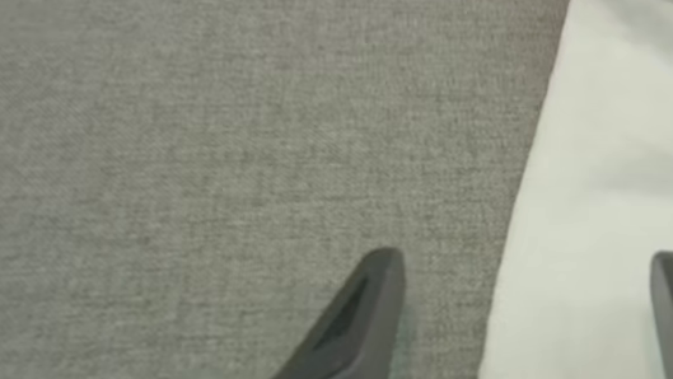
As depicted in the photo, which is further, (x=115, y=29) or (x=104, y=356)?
(x=115, y=29)

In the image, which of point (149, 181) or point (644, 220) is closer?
point (644, 220)

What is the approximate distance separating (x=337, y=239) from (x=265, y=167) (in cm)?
2.4

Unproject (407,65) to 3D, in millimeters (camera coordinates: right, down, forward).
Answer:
(17, -30, 151)

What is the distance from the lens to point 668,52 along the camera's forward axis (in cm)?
12.2

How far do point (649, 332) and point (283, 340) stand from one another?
64mm

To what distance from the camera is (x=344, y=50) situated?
0.157m

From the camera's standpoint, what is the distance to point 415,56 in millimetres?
153

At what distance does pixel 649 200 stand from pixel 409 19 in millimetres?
80

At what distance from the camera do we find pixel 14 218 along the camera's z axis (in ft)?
0.455

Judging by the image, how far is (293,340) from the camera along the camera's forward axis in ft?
0.367

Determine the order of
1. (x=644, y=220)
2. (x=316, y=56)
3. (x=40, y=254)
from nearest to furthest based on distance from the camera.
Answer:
(x=644, y=220)
(x=40, y=254)
(x=316, y=56)

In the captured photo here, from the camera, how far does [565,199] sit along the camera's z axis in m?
0.115

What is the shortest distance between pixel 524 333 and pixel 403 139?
5.3 centimetres

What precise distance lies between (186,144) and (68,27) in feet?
0.184

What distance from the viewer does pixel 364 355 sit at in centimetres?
8.1

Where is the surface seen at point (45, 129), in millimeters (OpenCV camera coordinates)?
(-61, -13, 154)

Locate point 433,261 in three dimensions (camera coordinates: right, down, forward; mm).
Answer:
(18, 14, 116)

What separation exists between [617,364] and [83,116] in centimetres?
12.4

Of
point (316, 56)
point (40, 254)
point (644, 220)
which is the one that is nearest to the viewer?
point (644, 220)

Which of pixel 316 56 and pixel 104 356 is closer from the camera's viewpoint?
pixel 104 356

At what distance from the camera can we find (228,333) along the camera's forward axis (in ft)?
0.376

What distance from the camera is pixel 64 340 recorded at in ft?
0.393
